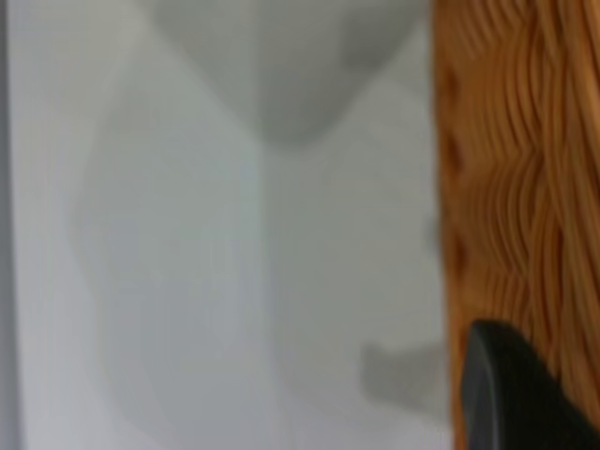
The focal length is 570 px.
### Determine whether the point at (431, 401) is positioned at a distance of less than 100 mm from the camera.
No

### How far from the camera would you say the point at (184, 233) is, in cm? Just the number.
31

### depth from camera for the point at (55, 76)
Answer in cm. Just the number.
34

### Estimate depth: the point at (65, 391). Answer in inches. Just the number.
13

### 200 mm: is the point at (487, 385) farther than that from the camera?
No

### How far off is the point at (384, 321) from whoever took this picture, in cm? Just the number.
28

